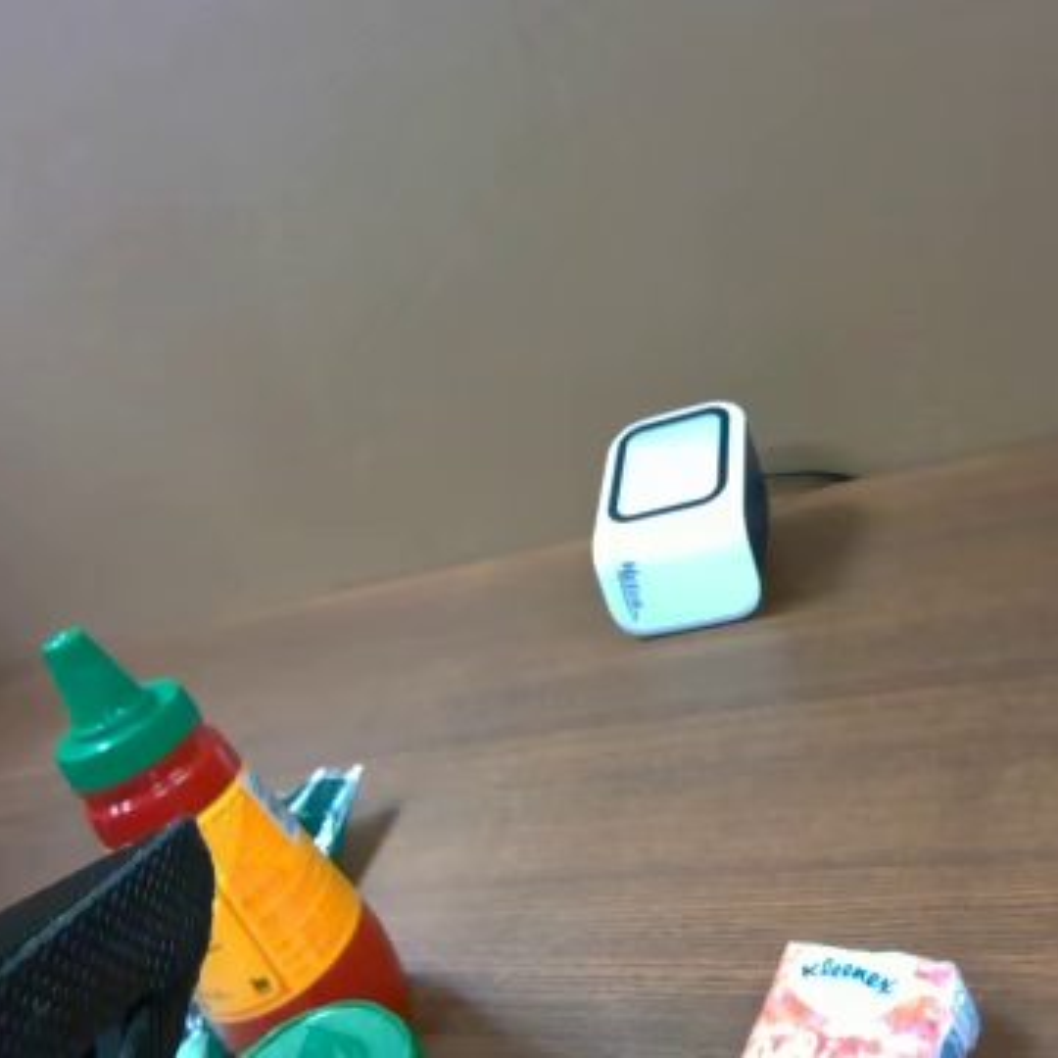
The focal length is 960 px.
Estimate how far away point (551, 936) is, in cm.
36.4
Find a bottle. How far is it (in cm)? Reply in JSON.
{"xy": [301, 953], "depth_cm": 30.9}
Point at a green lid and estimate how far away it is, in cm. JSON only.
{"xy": [136, 718], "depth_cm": 28.5}
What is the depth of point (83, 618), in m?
0.884
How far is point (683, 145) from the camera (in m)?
0.559
